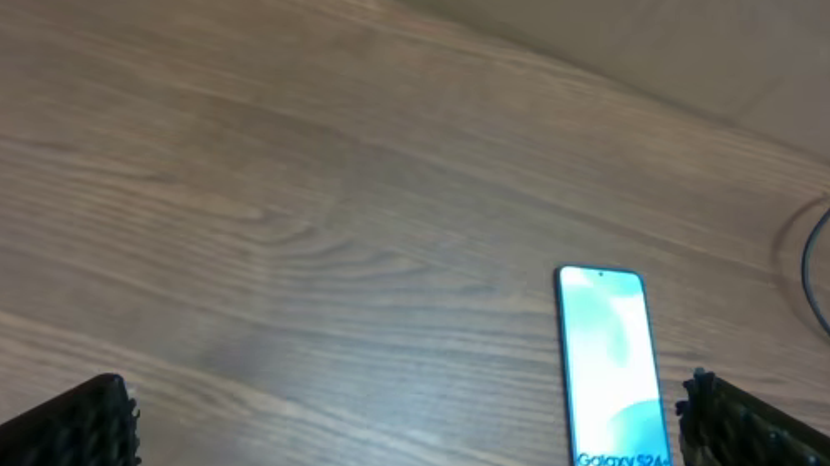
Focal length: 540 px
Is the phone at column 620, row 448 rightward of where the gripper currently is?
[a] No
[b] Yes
b
